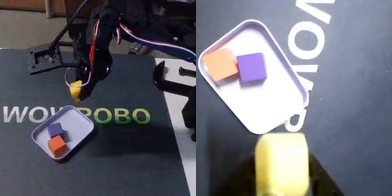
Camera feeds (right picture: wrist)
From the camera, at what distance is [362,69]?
0.181 meters

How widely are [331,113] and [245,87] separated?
115mm

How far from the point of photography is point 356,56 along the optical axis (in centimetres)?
17.6

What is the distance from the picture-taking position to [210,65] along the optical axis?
13.4 centimetres

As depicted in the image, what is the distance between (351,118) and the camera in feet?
0.641

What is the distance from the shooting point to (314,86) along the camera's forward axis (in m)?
0.178

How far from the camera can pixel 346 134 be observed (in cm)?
20.1

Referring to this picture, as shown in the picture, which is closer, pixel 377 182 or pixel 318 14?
pixel 318 14

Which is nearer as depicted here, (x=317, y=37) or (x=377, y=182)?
(x=317, y=37)

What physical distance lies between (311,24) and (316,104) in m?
0.093

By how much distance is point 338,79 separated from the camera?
7.06 inches

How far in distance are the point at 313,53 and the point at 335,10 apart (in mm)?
51

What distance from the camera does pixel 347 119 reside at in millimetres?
195

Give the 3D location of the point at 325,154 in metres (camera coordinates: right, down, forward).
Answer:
(0.045, 0.081, 0.205)

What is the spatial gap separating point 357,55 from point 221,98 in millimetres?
172

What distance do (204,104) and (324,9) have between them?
17.5cm

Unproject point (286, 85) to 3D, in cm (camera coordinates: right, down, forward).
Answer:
(-0.9, -1.6, 17.2)

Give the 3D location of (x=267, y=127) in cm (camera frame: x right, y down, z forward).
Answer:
(-3.4, 3.8, 18.0)

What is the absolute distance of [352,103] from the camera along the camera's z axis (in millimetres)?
191

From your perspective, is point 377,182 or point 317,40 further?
point 377,182

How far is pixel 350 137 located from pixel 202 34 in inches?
8.73
